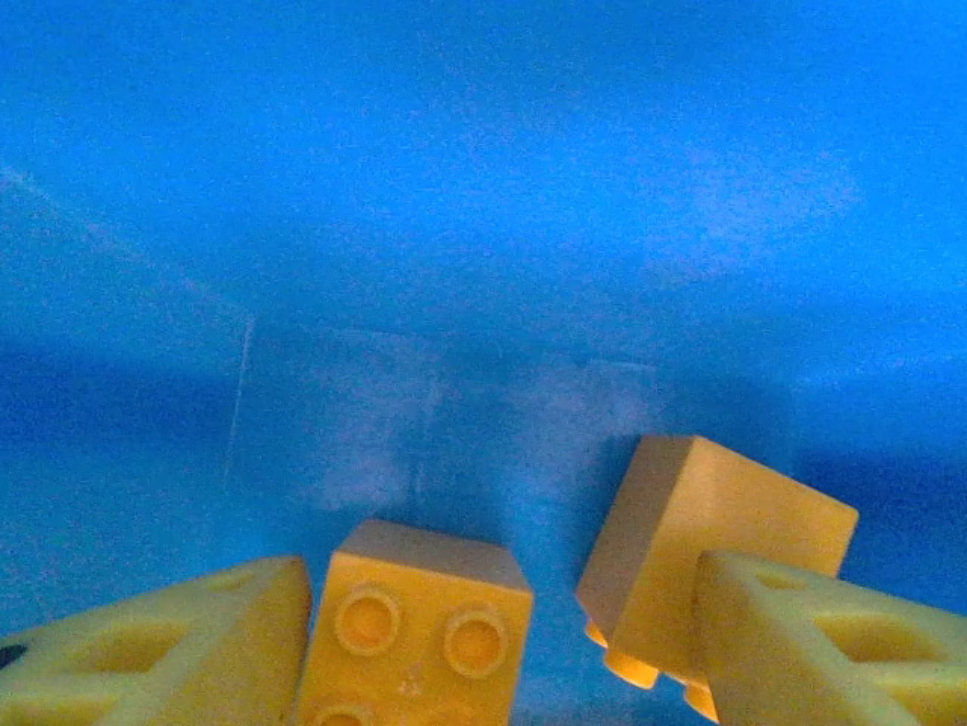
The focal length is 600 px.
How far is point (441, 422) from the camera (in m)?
0.128
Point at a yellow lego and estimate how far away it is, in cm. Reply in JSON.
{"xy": [416, 622], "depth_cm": 8.8}
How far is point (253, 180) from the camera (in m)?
0.071
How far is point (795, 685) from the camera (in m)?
0.063
